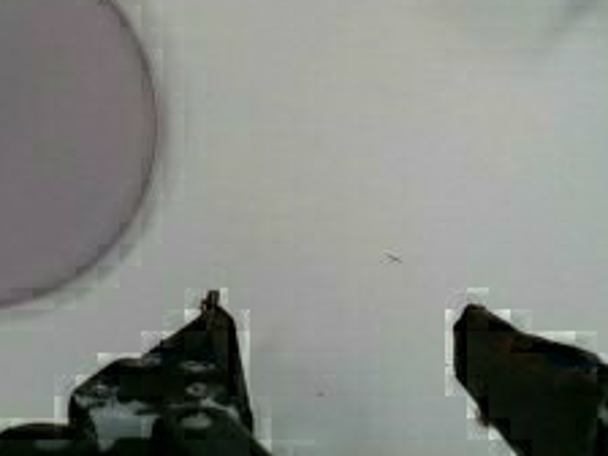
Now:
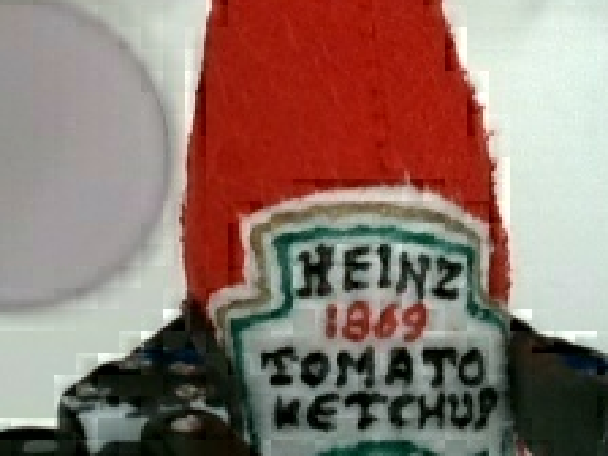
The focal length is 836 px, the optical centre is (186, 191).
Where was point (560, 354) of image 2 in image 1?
on the gripper
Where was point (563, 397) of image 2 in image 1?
on the gripper
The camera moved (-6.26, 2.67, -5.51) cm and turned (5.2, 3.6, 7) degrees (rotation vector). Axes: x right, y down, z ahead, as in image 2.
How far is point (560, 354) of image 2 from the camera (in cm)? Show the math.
Match in image 1: it moves with the camera, so can't triangulate
Estimated depth ≈ 14.0 cm
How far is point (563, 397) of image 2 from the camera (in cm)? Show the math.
Match in image 1: it moves with the camera, so can't triangulate
Estimated depth ≈ 13.4 cm
